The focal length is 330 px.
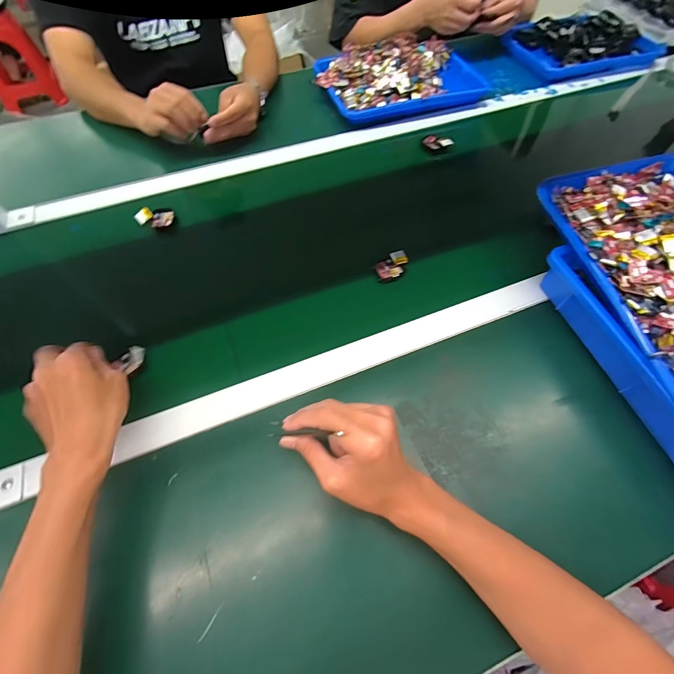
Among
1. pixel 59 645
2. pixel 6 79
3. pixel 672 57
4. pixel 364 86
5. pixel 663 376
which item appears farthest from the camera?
pixel 6 79

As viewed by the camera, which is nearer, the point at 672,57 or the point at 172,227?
the point at 172,227

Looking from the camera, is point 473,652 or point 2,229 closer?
point 473,652

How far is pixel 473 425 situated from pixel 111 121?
33.18 inches

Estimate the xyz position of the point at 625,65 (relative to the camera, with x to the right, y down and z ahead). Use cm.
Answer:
(66.5, -62.6, 76.8)

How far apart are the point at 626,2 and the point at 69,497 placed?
1.518 metres

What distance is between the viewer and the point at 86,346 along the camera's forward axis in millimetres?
374

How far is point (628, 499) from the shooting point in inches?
13.76

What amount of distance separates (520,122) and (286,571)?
251.3 cm

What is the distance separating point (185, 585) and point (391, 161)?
0.703 meters

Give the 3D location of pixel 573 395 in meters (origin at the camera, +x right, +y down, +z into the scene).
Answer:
(0.292, 0.072, 0.411)

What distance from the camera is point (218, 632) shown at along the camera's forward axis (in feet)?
0.972

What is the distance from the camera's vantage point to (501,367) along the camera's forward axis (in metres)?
0.435

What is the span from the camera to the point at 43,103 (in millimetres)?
1959

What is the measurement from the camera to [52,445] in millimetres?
300

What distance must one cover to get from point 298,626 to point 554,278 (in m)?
0.486

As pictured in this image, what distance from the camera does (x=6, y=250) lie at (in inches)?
21.68

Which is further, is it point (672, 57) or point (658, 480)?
point (672, 57)

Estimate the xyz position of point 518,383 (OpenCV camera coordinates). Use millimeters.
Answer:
(230, 58, 421)

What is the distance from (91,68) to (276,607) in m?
0.932

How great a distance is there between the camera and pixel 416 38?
751 mm

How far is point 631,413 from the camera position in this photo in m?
0.393

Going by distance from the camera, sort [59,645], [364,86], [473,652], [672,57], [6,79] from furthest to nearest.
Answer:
[6,79]
[672,57]
[364,86]
[473,652]
[59,645]
